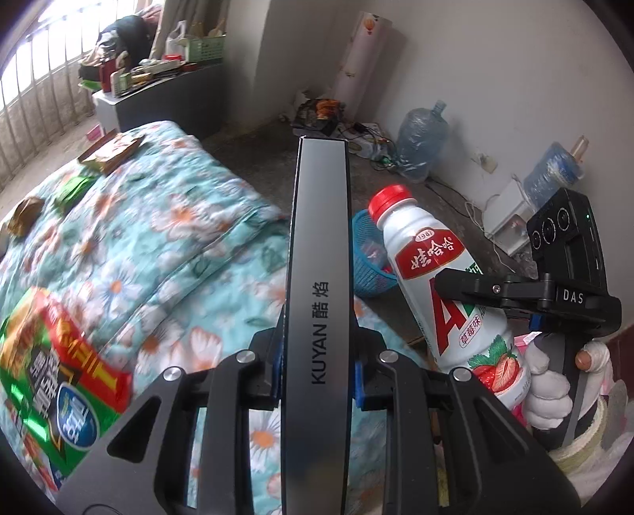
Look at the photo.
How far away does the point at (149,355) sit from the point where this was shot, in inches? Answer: Approx. 6 inches.
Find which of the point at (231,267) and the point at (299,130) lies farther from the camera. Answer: The point at (299,130).
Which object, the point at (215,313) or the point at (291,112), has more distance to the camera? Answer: The point at (291,112).
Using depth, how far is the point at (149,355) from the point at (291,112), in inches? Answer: Approx. 60 inches.
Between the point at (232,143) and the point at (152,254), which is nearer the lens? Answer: The point at (152,254).
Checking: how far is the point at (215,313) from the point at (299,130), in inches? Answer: Approx. 51 inches.
